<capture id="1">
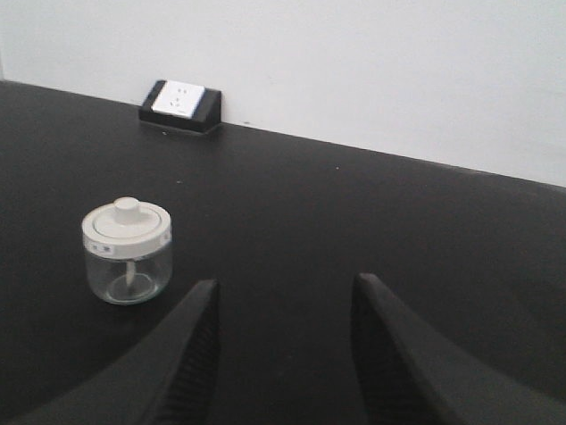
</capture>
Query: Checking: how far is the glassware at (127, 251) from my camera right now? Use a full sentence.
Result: The glassware at (127, 251) is at a depth of 16.2 inches.
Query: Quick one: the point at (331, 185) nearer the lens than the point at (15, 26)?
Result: yes
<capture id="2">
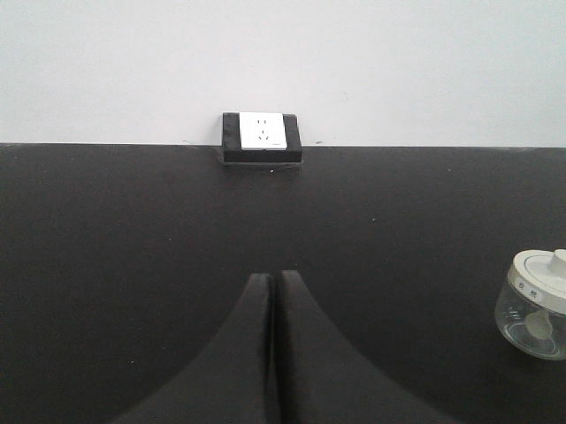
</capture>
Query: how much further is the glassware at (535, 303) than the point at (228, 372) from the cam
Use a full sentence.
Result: Measured from the camera, the glassware at (535, 303) sits behind the point at (228, 372) by 12.7 inches.
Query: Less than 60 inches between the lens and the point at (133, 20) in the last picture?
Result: yes
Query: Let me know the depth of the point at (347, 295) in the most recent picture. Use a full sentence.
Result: The z-distance from the camera to the point at (347, 295) in the most recent picture is 19.4 inches.
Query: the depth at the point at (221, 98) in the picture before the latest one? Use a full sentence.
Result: The point at (221, 98) in the picture before the latest one is at a depth of 37.1 inches.
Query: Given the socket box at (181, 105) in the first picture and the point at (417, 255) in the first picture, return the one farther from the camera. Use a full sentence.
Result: When the socket box at (181, 105) in the first picture and the point at (417, 255) in the first picture are compared by camera distance, the farther is the socket box at (181, 105) in the first picture.
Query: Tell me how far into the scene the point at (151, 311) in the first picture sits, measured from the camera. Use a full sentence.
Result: Relative to the camera, the point at (151, 311) in the first picture sits at a depth of 17.8 inches.
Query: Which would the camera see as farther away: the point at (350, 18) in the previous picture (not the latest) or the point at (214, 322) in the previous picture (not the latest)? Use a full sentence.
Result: Of the point at (350, 18) in the previous picture (not the latest) and the point at (214, 322) in the previous picture (not the latest), the one farther from the camera is the point at (350, 18) in the previous picture (not the latest).
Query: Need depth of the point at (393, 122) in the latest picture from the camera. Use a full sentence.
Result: The point at (393, 122) in the latest picture lies at roughly 36.3 inches from the camera.
